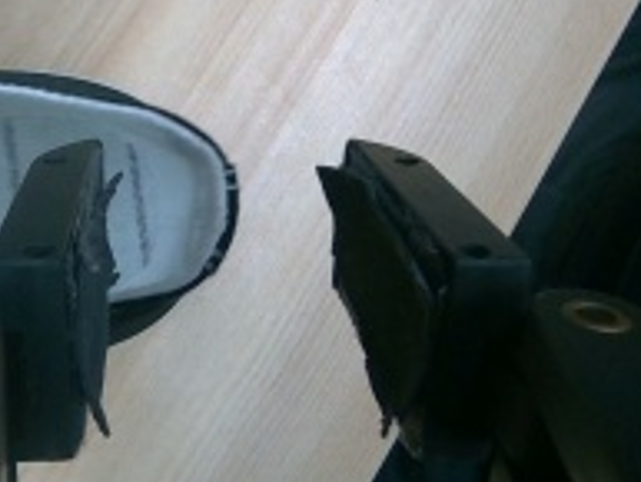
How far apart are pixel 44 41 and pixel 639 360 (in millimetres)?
161

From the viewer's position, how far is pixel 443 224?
8.8cm

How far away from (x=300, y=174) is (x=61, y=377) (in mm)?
143

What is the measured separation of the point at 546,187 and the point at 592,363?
0.848 feet

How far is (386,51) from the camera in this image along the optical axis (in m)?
0.222

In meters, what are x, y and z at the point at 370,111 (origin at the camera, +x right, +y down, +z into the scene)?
(0.014, -0.039, 0.221)

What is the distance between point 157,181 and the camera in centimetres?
18.9

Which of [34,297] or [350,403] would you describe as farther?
[350,403]

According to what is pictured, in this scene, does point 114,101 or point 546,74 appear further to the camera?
point 546,74

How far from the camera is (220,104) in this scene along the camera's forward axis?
20.2 centimetres

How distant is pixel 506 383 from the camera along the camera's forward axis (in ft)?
0.279

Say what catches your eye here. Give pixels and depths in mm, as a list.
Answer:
- heel collar (230,204): 200 mm

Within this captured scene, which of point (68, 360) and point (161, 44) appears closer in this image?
point (68, 360)

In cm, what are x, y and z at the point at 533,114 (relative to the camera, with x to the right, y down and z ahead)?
(6.5, -4.0, 24.5)

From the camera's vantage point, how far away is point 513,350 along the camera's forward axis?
0.084 meters

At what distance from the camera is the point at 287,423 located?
21.8 centimetres

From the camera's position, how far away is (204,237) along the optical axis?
0.642 feet

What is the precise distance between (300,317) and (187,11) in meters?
0.094
